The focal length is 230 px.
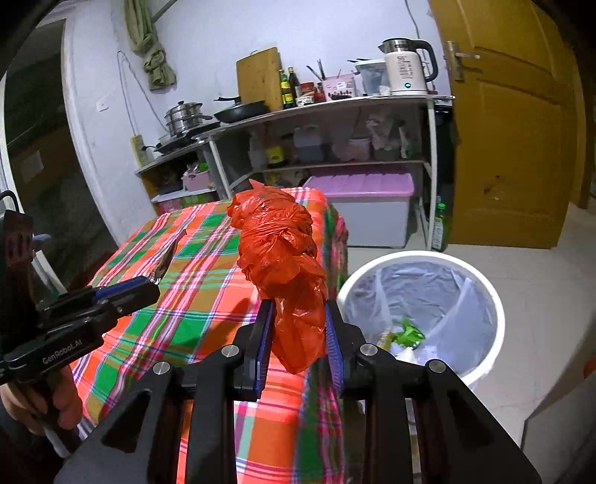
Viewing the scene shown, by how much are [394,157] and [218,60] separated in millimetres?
1326

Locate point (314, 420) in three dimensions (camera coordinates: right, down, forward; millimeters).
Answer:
(19, 177, 190)

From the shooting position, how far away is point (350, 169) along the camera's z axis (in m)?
1.187

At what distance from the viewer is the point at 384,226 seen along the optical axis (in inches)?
39.84

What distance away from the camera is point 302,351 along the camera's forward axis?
112 mm

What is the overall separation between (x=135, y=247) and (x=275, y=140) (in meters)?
0.991

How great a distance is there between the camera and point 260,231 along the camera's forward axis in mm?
125

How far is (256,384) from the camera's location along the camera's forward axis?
0.065 metres

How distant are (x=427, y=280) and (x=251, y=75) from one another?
1425 mm

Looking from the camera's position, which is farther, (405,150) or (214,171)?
(214,171)

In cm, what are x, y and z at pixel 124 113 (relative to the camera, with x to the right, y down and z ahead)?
(-119.0, -94.8, 102.8)

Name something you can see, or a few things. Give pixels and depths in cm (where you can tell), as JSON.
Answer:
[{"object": "crumpled red plastic bag", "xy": [282, 257], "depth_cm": 11.3}, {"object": "yellow door", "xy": [513, 123]}, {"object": "bin", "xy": [481, 357]}, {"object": "purple-lidded storage box", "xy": [368, 209], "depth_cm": 98.3}]

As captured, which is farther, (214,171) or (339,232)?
(214,171)

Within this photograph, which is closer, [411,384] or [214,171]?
[411,384]

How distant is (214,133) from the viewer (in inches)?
38.48

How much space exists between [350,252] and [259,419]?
104.2 cm

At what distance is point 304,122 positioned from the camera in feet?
3.770

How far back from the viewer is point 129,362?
0.216 m
